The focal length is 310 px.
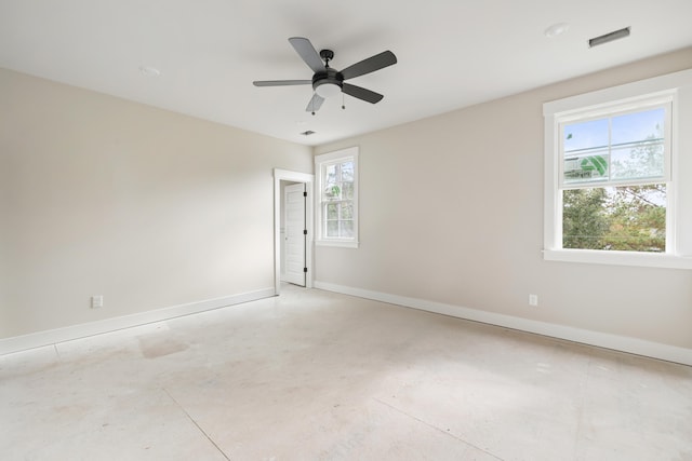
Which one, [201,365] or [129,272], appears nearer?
[201,365]

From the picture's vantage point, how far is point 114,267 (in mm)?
3689

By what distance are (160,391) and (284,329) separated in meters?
1.51

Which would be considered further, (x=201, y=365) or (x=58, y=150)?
(x=58, y=150)

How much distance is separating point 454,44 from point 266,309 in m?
4.02

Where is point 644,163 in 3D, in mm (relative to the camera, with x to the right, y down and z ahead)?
(2937, -659, 3004)

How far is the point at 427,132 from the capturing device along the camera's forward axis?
4430 mm

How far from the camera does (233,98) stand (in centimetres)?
374

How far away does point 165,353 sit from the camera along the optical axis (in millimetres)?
3043

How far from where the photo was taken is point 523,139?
3.58 meters

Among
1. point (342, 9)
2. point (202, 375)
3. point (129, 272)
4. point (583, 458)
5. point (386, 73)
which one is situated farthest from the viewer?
point (129, 272)

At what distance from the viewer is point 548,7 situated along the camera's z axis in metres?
2.20

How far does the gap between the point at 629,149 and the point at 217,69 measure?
4215 mm

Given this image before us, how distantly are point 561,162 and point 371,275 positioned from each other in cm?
305

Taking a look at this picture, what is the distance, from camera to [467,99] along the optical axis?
3812 millimetres

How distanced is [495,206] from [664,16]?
208 centimetres

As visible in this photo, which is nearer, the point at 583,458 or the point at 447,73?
the point at 583,458

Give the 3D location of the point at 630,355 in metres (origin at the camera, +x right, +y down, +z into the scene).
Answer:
(2.73, 1.20, 2.93)

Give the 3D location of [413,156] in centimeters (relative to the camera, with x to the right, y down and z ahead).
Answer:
(102, -112, 460)

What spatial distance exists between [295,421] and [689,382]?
3087mm

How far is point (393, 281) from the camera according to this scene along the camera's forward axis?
4.88 metres

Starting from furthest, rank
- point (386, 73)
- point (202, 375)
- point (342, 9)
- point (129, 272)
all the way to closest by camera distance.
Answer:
point (129, 272), point (386, 73), point (202, 375), point (342, 9)

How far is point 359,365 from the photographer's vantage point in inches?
109
